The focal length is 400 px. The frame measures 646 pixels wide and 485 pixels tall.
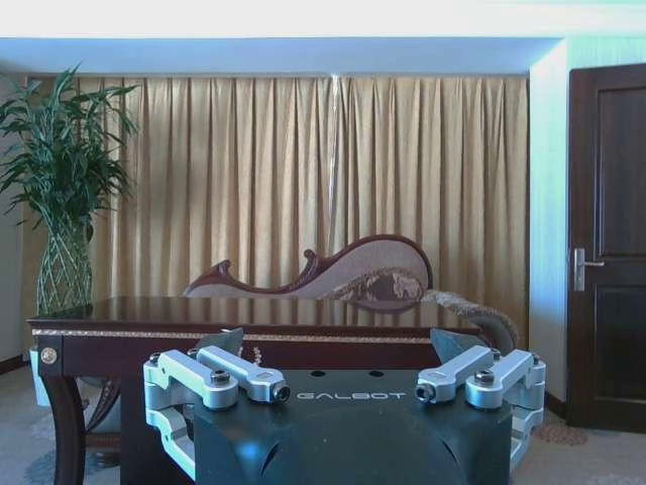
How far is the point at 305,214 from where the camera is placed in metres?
3.14

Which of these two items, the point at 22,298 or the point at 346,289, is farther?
the point at 22,298

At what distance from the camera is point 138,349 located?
1.02 m

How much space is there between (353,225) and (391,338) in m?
2.19

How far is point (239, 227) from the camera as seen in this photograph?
3.17 m

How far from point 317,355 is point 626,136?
2195 mm

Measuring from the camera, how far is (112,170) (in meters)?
2.61

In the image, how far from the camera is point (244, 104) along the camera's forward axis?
3.17 m

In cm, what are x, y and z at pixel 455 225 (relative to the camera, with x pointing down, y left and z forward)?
(-15.6, -109.3, 313.9)

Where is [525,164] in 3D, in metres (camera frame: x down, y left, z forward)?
(-0.638, -1.626, 3.081)

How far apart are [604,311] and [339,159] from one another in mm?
2013

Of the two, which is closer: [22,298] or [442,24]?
[442,24]

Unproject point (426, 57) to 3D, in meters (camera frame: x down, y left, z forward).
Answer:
(-1.261, -0.722, 2.625)

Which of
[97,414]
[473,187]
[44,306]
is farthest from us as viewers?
[473,187]

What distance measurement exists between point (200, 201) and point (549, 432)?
279.9 centimetres

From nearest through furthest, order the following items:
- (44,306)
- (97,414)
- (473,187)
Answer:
(97,414), (44,306), (473,187)

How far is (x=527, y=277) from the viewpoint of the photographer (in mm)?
3080

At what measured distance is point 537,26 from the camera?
90.78 inches

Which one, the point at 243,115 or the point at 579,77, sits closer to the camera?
the point at 579,77

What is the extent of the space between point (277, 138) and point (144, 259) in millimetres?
1443

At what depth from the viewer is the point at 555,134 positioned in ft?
7.89

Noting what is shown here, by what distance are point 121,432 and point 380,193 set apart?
239.7 centimetres

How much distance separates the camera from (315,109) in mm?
3145
